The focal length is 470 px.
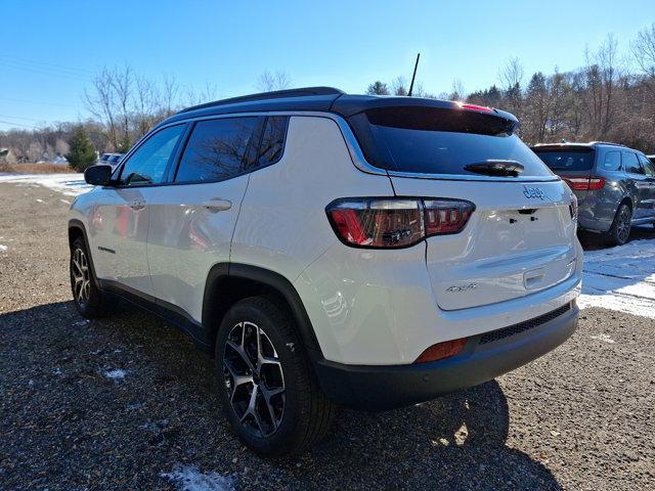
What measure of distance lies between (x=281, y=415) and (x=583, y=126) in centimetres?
4221

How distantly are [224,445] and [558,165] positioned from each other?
685 centimetres

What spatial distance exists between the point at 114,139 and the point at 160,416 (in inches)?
1766

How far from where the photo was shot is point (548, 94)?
1359 inches

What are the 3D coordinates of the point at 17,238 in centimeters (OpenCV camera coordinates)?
(-578, -12, 870)

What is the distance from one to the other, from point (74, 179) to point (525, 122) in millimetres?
31437

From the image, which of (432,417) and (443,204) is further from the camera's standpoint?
(432,417)

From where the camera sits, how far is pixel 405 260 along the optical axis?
183 centimetres

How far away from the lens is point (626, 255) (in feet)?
23.9

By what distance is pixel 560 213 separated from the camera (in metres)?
2.47

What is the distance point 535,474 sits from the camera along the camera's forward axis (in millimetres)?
2279

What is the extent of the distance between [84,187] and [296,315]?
24.9 meters

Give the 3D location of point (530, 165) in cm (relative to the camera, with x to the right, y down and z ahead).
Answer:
(113, -45, 259)

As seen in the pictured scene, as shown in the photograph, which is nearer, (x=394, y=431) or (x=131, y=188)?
(x=394, y=431)

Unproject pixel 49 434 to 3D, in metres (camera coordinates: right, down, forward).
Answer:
(-1.52, 1.03, 2.55)

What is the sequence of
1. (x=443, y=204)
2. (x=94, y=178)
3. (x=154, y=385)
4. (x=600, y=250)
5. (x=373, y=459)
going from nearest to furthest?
(x=443, y=204) → (x=373, y=459) → (x=154, y=385) → (x=94, y=178) → (x=600, y=250)

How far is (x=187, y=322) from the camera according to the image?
2861 millimetres

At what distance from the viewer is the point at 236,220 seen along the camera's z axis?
237 centimetres

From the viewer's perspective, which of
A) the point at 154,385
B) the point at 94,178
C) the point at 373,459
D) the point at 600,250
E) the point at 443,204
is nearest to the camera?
the point at 443,204

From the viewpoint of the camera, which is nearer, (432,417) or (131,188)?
(432,417)

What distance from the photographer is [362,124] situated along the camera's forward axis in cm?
209

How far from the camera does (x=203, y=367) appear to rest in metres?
3.38

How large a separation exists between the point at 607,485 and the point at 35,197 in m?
20.6
